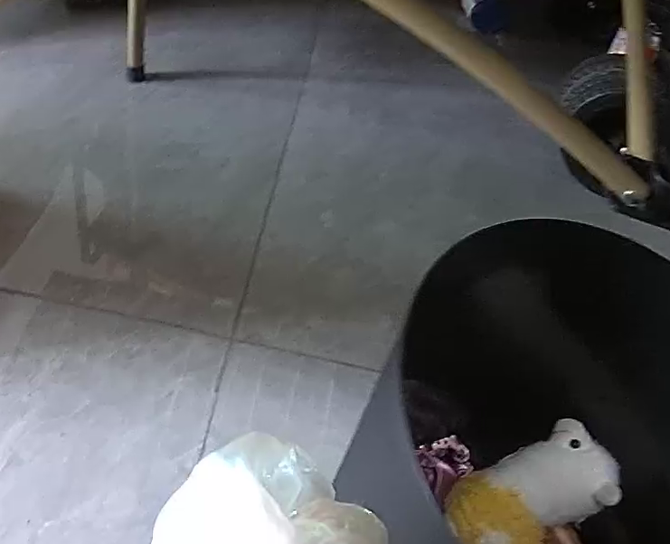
The spot at (x=363, y=315) and the spot at (x=459, y=35) differ in depth, and the closer of them is the spot at (x=459, y=35).
Between the spot at (x=386, y=457) and the spot at (x=136, y=439), the nearer to the camera turns out to be the spot at (x=386, y=457).
The spot at (x=11, y=361) lies at a distance from the spot at (x=81, y=511) of about 15.1 centimetres.
